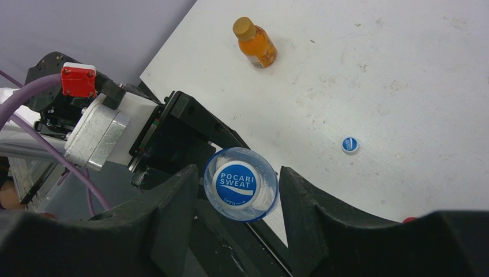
[request] Suppose the blue-and-white round plastic screw cap seen at <350, 145> gets carried past the orange-gold cap seen at <243, 27> to its far side. Would it go left or right across the image?
[reply] left
[request] Scanning the photo from the right edge inward, does the orange-gold cap seen at <243, 27> show up later than the blue-and-white round plastic screw cap seen at <350, 145>?
[reply] yes
